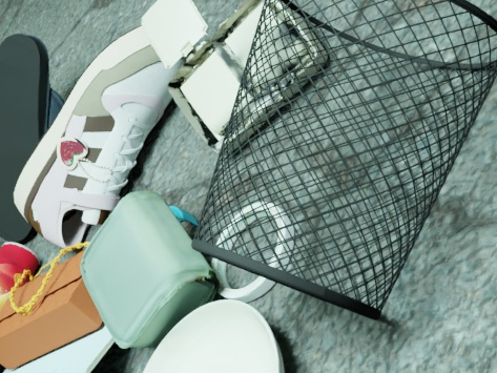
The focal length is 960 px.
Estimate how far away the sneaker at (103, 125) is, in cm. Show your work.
Edge pixels: (155, 47), (36, 232)
Real size across the view ≈ 24.5 cm
Apparent size = √((155 - 36)² + (232 - 47)²) = 220 px
Distance = focal length · real size / apparent size = 960 · 24.5 / 220 = 106.9 cm
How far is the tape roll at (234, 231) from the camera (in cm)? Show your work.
Edge pixels: (253, 202), (253, 301)
Real size across the view ≈ 8.7 cm
Apparent size = 301 - 202 = 99 px
Distance = focal length · real size / apparent size = 960 · 8.7 / 99 = 84.4 cm
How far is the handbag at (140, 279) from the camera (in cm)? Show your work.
Edge pixels: (127, 193), (205, 304)
Real size across the view ≈ 12.4 cm
Apparent size = √((205 - 127)² + (304 - 193)²) = 136 px
Distance = focal length · real size / apparent size = 960 · 12.4 / 136 = 87.5 cm
